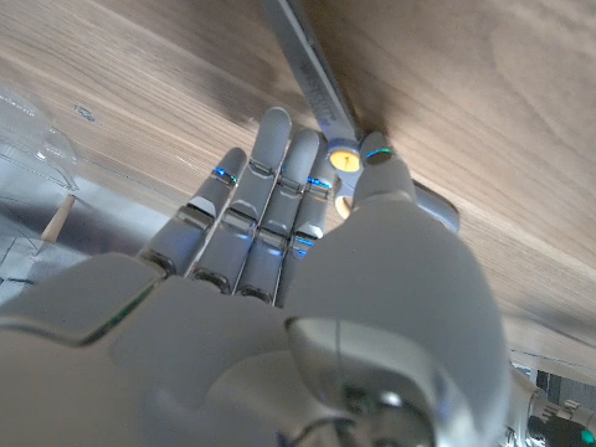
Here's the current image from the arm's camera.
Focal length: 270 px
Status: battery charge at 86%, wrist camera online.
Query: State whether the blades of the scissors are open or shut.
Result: shut
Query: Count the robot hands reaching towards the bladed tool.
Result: one
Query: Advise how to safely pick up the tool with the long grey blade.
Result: grip the handle end, not the blade
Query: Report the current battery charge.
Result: 86%
Query: Compute the depth of point (237, 50) in camera coordinates. Answer in a sentence.
Result: The distance between the camera and point (237, 50) comes out to 12.5 centimeters.
